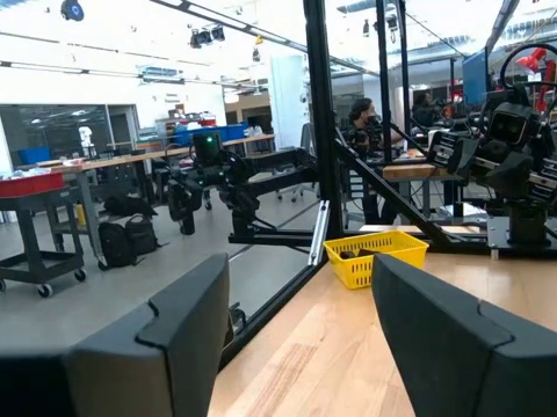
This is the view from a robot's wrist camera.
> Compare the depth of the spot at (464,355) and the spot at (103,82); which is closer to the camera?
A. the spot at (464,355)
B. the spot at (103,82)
A.
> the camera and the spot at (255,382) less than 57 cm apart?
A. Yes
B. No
A.
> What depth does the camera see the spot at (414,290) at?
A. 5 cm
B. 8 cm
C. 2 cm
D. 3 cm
B.
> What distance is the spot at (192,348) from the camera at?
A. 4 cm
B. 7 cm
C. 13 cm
B.
